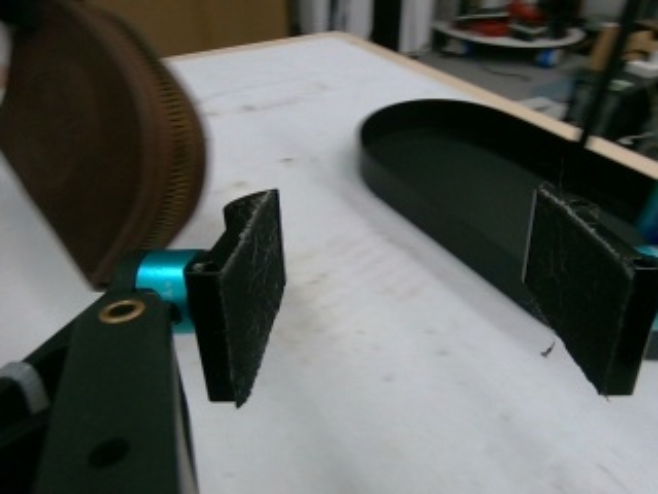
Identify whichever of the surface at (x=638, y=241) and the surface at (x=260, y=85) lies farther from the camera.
surface at (x=260, y=85)

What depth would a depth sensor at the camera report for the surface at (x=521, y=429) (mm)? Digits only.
192

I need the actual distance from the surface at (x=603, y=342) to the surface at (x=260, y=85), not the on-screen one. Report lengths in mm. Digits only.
503

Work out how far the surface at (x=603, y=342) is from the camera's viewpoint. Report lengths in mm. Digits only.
77

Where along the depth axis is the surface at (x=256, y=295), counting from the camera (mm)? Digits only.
91

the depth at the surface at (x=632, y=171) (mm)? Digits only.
306

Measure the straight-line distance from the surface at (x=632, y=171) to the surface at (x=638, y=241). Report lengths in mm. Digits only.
56

